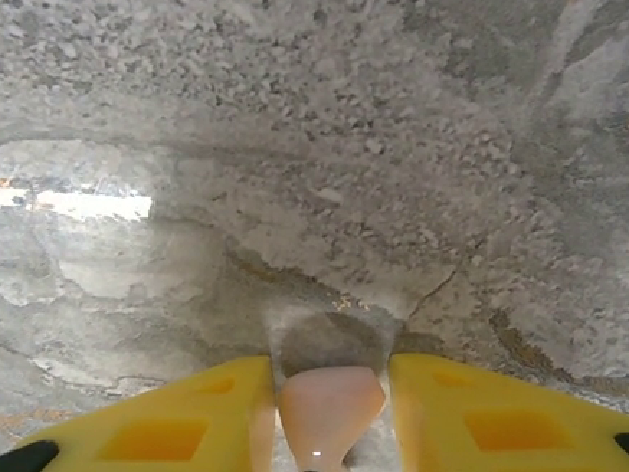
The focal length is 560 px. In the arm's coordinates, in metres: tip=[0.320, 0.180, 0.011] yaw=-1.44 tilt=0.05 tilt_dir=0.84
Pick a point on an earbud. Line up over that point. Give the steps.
Earbud: pixel (328, 405)
Spot straight below the gripper: (335, 377)
Offset right in the picture ≈ -0.001 m
Offset up in the picture ≈ 0.001 m
Picture right, in the arm's axes = (cos(yaw), sin(yaw)) = (cos(-1.44), sin(-1.44)) = (0.130, -0.991)
Picture up, in the arm's axes = (-sin(yaw), cos(yaw)) = (0.991, 0.130)
Move = offset right × picture right + offset up × picture up = -0.001 × (0.130, -0.991) + 0.001 × (0.991, 0.130) = (0.001, 0.001) m
New position = tip + move = (0.320, 0.180) + (0.001, 0.001) = (0.321, 0.181) m
Length of the move = √(0.001² + 0.001²) = 0.001 m
Lined up to begin with (within 0.02 m)? 0.001 < 0.02, so yes
